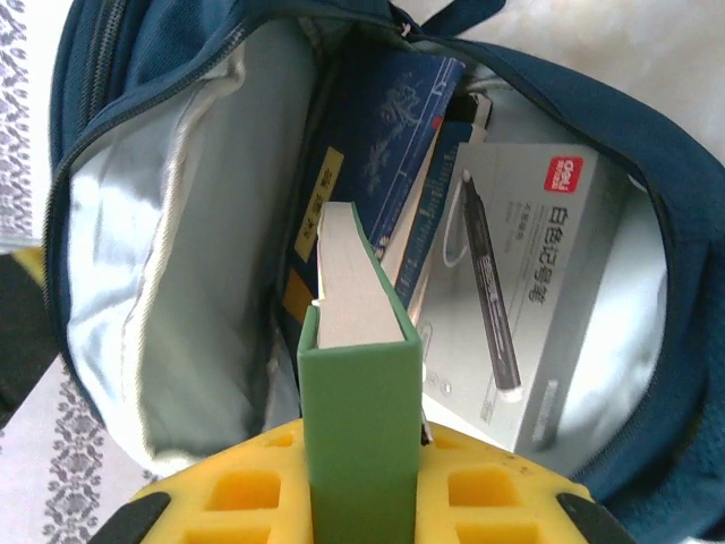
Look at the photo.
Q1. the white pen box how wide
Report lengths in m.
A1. Something like 0.088 meters.

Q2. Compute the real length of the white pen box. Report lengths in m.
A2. It measures roughly 0.142 meters.

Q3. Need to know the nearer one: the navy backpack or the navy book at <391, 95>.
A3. The navy backpack sits closer.

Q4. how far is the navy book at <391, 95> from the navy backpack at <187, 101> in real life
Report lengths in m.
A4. They're about 0.181 meters apart.

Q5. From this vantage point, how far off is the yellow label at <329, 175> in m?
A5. It's about 0.350 meters away.

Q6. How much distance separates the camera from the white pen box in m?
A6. Roughly 0.204 meters from the viewpoint.

